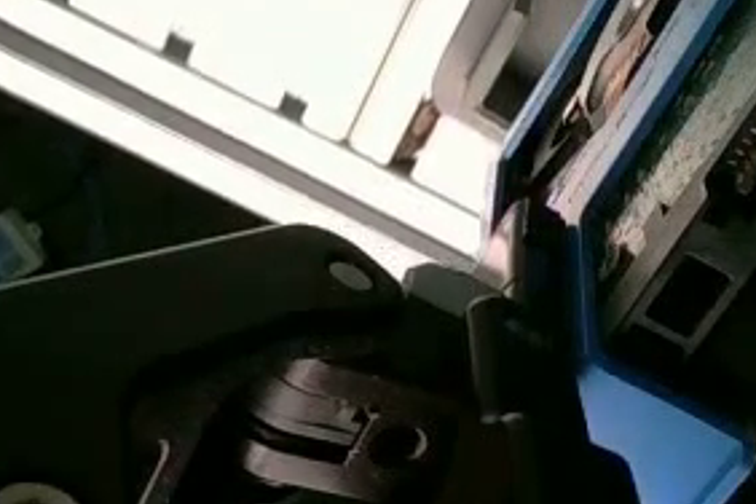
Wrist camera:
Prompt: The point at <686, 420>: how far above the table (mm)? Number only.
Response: 238

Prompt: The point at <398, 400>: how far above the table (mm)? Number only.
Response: 250

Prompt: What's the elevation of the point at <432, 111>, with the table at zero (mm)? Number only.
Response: 0

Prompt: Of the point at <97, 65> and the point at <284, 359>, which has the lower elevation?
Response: point at <97, 65>

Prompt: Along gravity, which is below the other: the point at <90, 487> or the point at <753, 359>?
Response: point at <753, 359>

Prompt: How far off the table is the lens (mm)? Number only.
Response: 344

